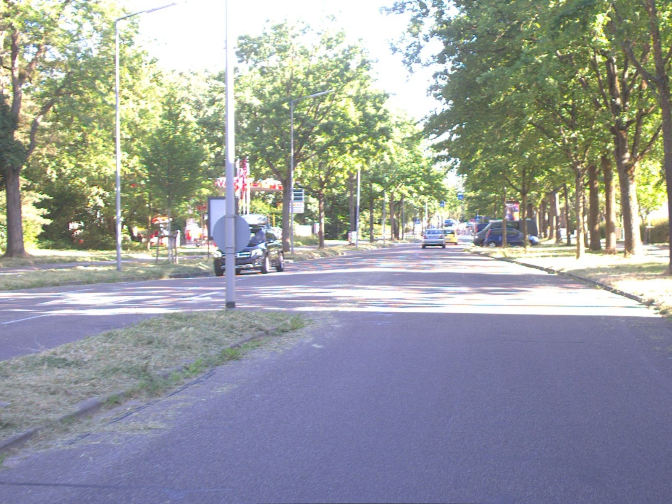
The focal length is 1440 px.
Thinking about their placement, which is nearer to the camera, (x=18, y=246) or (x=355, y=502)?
(x=355, y=502)

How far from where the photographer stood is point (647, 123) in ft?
167

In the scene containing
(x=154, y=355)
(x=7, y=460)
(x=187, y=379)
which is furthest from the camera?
(x=154, y=355)

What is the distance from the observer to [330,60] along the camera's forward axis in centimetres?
7842

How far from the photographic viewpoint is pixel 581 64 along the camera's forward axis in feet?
166

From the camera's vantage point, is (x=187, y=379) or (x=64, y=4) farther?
(x=64, y=4)

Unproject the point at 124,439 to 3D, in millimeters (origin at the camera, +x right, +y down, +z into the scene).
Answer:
(-1490, 1309, 10141)

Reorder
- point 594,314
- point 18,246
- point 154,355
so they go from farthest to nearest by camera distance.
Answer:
point 18,246, point 594,314, point 154,355

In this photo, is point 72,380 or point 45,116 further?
point 45,116

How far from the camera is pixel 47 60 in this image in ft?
193

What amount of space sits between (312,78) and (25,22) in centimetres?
2681

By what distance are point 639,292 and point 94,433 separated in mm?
22593

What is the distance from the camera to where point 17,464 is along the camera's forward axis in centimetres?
922

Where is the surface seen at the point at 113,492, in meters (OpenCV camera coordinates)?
(-1.27, 1.36, 8.21)

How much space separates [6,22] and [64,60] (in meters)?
5.43

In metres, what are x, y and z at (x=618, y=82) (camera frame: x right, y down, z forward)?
(10.06, -5.98, 51.07)

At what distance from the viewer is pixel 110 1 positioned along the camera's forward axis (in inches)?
2292

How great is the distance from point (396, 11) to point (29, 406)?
42.8m

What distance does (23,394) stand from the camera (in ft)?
38.2

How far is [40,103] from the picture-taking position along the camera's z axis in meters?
68.9

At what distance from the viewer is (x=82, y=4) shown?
177 ft

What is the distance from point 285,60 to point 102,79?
931 inches

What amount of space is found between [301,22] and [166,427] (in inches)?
2682
